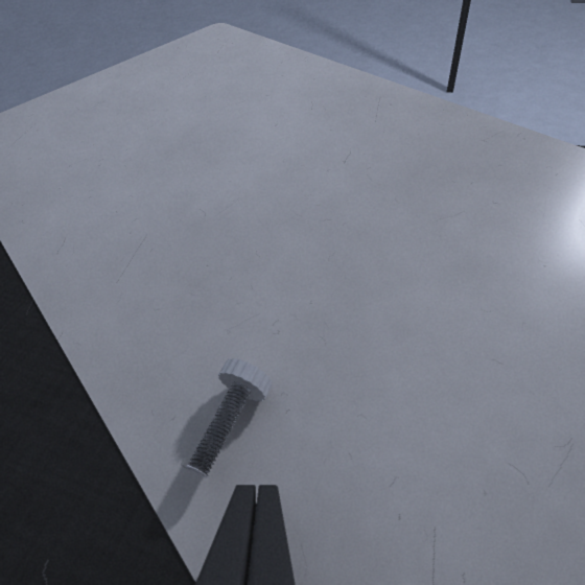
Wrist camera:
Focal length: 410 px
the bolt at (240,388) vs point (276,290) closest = The bolt at (240,388).
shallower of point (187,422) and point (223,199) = Point (187,422).
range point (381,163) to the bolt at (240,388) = 15.9 cm.
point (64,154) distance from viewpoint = 28.5 cm.
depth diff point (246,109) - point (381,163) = 5.9 cm.
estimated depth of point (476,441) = 13.7 cm.
